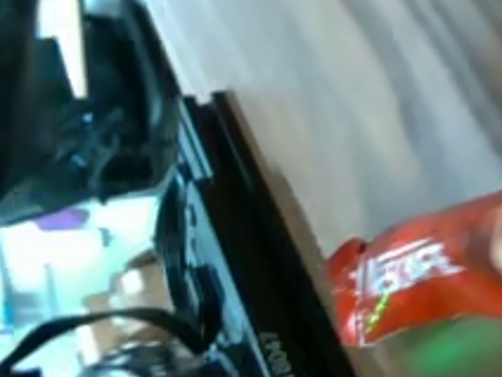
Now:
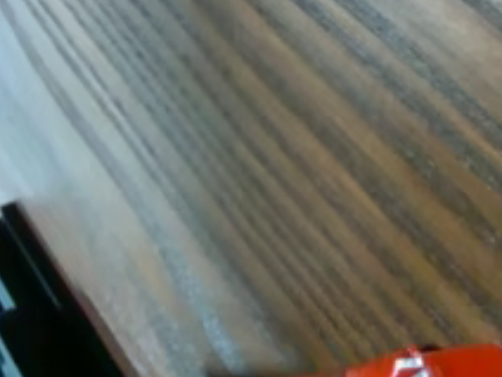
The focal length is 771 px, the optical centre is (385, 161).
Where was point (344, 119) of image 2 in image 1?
out of view
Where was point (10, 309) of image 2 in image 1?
[207, 178]
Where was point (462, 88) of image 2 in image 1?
out of view
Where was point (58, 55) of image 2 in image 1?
out of view
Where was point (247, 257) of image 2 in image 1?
out of view
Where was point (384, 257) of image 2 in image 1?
out of view
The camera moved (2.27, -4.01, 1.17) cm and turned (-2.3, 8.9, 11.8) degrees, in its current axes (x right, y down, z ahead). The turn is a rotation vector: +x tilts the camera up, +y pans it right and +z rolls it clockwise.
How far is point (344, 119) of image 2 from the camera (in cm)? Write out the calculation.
Match in image 1: out of view, so can't triangulate
Depth by eye ~ 9.6 cm
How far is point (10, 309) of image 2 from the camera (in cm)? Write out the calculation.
Match in image 1: (207, 178)
Lens distortion: small
Without the rotation = (207, 178) rotated by (2.3, -8.9, -11.8) degrees = (81, 198)
Shift in y = 198 - 309 = -111 px
Pixels from centre = 198 - 161 = 37 px
Depth = (focal length * move down - pixels from centre * move ahead) / shift = (771 * (-4.01) - 37 * 1.17) / (-111) = (-3091.71 - 43.29) / (-111) = -3135 / (-111) = 28.2 cm
